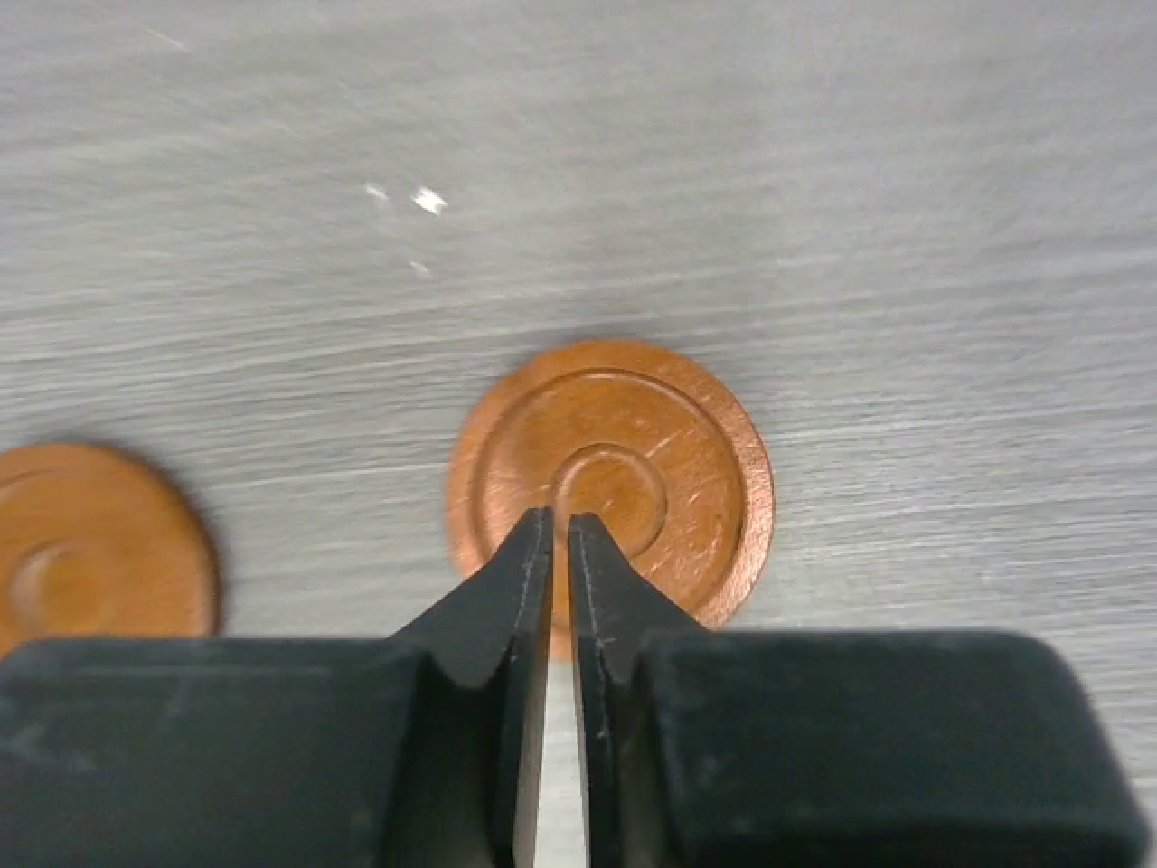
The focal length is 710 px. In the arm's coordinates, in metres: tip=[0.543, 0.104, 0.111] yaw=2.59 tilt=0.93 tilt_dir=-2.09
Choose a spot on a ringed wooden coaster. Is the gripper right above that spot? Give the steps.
Ringed wooden coaster: at (617, 429)
Going straight down, the gripper lands at: (576, 510)
Offset right in the image ≈ 0.015 m
Offset up in the image ≈ 0.028 m
Image right, in the arm's axes = (cos(yaw), sin(yaw)) = (cos(2.59), sin(2.59)) = (-0.852, 0.524)
Image up, in the arm's axes = (-sin(yaw), cos(yaw)) = (-0.524, -0.852)
Move = offset right × image right + offset up × image up = 0.015 × (-0.852, 0.524) + 0.028 × (-0.524, -0.852) = (-0.027, -0.016) m
Goal = tip + move = (0.543, 0.104) + (-0.027, -0.016) = (0.516, 0.088) m
Length of the move = √((-0.027)² + (-0.016)²) = 0.031 m
Lined up (within 0.02 m)? 0.031 ≥ 0.02, so no
